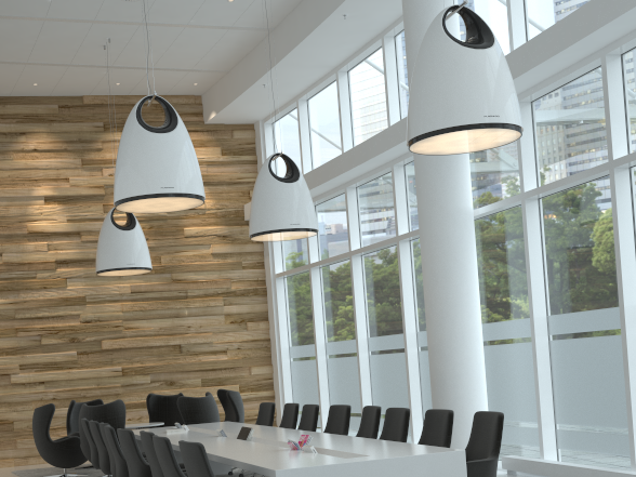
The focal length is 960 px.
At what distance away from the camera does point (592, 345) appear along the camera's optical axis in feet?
33.6

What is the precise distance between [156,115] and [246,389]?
5457 mm

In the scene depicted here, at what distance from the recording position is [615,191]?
9650 mm

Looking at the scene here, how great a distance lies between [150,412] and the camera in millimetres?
16000

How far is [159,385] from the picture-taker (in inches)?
693

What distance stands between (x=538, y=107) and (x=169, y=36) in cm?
652

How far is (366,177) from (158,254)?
4896 millimetres

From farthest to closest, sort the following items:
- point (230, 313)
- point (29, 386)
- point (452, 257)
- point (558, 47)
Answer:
point (230, 313), point (29, 386), point (452, 257), point (558, 47)

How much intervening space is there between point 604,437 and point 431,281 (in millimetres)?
2763

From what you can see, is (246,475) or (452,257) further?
(246,475)

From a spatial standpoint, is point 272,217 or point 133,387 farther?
point 133,387

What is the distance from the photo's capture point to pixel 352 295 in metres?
15.9

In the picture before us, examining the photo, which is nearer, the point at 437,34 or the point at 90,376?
the point at 437,34

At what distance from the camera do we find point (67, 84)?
1720 cm

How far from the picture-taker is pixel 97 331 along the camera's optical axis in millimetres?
17331

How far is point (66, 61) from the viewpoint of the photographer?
629 inches

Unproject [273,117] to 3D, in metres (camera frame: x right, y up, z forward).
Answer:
(-0.85, 2.23, 18.31)

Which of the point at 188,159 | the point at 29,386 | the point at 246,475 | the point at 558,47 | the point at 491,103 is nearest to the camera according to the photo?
the point at 491,103

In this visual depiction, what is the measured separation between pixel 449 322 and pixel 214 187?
809cm

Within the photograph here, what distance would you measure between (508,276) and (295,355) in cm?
693

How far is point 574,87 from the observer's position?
10.6 metres

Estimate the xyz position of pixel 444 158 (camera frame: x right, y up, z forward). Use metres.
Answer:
(1.47, 0.92, 11.73)

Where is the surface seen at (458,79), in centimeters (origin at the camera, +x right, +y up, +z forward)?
(101, 115, 738)
